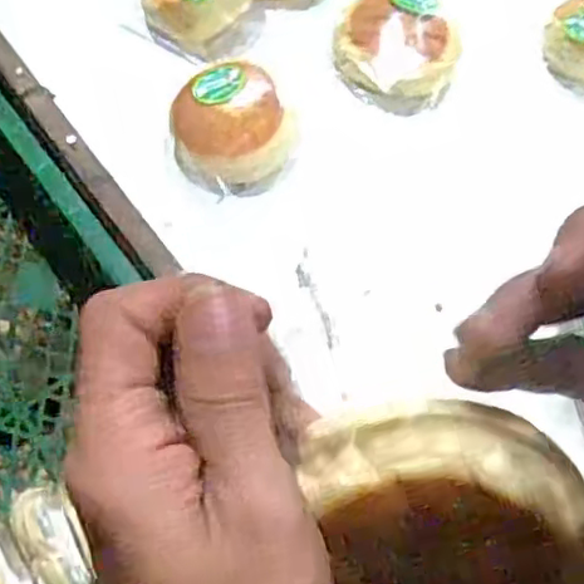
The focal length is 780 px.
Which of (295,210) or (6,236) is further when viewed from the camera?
(6,236)

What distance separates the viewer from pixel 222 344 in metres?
0.191

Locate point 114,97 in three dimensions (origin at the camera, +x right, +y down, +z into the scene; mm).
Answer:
(-136, -150, 600)

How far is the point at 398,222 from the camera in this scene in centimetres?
54.4

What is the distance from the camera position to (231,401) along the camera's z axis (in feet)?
0.622

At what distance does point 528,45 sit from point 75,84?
14.15 inches

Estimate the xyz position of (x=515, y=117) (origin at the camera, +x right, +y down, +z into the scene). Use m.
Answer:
(0.170, -0.133, 0.592)

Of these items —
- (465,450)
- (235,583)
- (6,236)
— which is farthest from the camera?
(6,236)

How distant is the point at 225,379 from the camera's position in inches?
7.48

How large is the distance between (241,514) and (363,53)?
18.02 inches

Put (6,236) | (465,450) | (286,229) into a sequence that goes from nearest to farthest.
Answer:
1. (465,450)
2. (286,229)
3. (6,236)

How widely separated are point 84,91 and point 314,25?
191mm

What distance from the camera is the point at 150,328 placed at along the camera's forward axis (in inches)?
7.69

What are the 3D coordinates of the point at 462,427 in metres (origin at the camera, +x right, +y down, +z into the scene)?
(0.045, 0.035, 0.203)

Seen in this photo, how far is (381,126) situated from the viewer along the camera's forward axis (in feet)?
1.920

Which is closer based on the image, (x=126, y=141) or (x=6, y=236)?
(x=126, y=141)

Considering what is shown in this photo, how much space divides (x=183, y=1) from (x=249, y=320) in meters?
0.464

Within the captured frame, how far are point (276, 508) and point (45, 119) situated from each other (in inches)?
18.15

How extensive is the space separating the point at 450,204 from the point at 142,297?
389 millimetres

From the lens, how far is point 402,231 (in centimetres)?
53.9

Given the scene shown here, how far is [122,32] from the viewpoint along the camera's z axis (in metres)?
0.636

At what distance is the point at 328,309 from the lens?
20.22 inches
